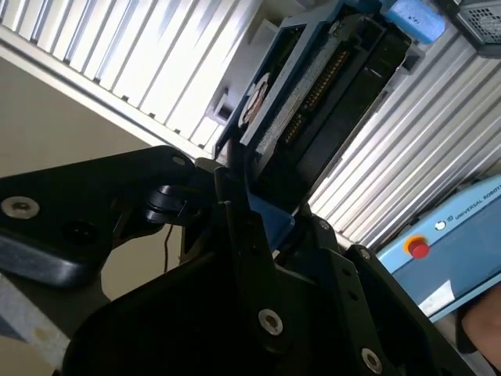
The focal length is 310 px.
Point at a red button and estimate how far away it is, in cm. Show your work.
Location: (418, 247)
Endpoints: (411, 242), (425, 255)
Span in pixels = √((425 − 411)² + (255 − 242)²) = 19 px
Actual span ≈ 2.8 cm
Distance = focal length × actual span ÷ span in pixels = 310 × 2.8 ÷ 19 = 45.7 cm
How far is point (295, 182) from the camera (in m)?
0.132
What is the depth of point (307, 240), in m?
0.120
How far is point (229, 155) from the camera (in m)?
0.152
